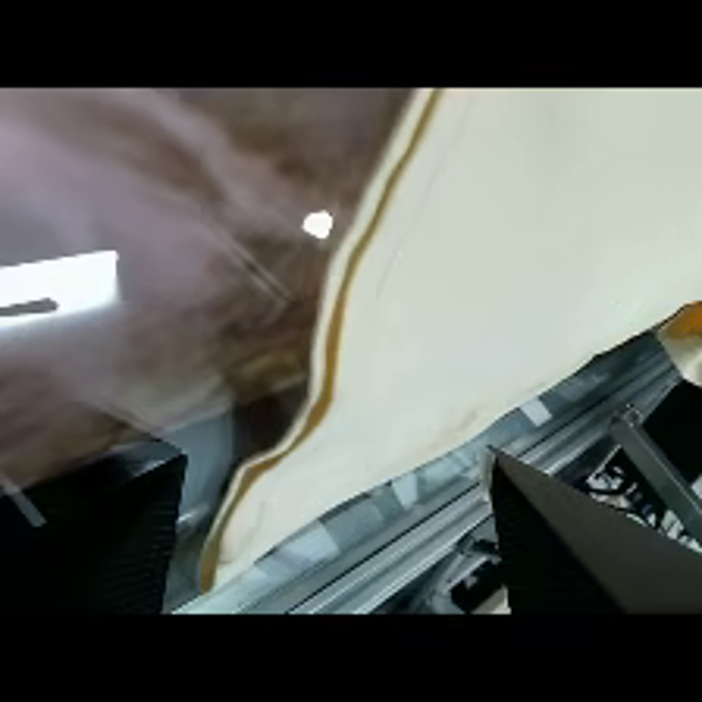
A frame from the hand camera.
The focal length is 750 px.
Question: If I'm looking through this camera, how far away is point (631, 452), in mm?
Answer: The camera is 593 mm from point (631, 452).

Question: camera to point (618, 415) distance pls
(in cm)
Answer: I'd say 59.3 cm.

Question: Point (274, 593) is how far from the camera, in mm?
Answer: 375 mm.

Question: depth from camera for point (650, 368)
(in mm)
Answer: That's 619 mm.

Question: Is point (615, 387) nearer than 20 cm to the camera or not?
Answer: nope

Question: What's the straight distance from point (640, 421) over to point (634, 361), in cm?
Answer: That's roughly 5.7 cm.

